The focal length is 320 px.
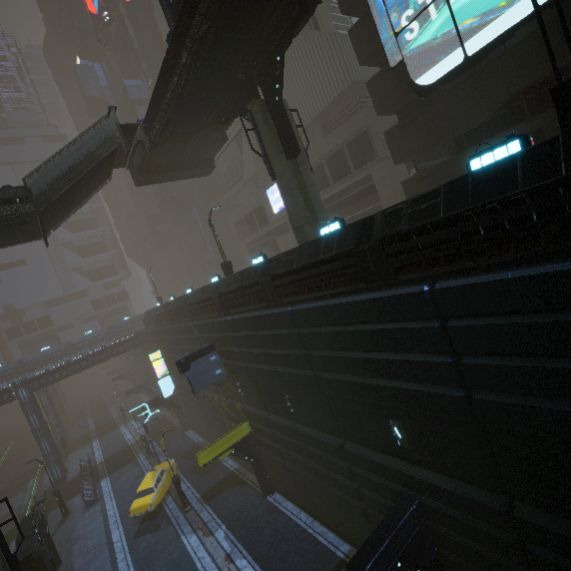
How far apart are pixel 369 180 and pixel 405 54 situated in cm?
994

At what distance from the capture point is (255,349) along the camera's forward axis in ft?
53.7

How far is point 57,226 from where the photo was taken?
1953cm

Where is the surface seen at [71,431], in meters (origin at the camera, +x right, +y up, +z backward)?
(-35.40, -24.12, -52.31)

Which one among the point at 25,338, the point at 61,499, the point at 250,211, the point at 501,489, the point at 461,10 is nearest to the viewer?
the point at 501,489

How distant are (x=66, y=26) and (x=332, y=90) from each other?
65.8 metres

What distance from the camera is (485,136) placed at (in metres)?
16.0

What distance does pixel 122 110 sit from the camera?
168 ft

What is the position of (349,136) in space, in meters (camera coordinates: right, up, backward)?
(5.08, 11.84, -25.30)

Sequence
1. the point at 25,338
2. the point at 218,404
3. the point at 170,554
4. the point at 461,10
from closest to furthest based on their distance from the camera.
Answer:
the point at 461,10, the point at 170,554, the point at 218,404, the point at 25,338

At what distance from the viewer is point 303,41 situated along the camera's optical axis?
25.7 metres

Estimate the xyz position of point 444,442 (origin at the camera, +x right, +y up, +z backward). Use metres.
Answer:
(4.52, -4.47, -9.23)

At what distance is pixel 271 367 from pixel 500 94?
1600cm

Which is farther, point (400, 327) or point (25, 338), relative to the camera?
point (25, 338)

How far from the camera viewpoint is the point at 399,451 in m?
10.8

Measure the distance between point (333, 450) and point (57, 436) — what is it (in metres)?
50.0

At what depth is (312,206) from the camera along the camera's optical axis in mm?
15733

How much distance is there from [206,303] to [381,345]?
45.6ft

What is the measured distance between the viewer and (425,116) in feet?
54.2

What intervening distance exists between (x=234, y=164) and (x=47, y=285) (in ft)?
181

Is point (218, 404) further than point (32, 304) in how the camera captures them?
No

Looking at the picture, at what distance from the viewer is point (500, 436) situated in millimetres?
7870

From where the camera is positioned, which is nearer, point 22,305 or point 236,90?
point 236,90
